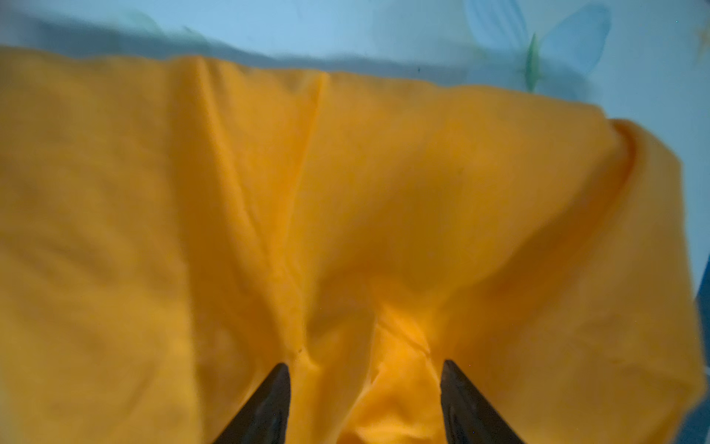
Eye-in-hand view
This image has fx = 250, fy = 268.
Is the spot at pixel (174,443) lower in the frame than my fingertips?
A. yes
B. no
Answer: A.
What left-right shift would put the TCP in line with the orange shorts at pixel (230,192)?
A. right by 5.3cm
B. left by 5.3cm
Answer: B.
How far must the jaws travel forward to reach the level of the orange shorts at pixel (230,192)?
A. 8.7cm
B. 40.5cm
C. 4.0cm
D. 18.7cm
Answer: C.
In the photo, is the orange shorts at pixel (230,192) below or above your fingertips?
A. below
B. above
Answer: B.
